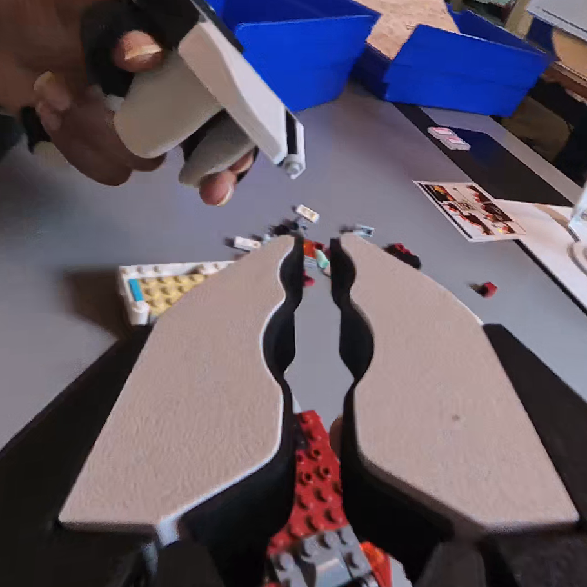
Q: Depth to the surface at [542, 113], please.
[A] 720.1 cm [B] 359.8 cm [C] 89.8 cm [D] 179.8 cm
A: B
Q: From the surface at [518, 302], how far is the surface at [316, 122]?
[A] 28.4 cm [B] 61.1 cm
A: A
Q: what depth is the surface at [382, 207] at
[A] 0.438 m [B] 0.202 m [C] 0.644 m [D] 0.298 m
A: A
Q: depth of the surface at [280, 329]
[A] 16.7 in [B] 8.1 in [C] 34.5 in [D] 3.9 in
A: D
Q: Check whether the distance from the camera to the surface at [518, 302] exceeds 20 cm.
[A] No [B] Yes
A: B
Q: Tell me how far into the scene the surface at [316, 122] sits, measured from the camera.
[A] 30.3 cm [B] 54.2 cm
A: B
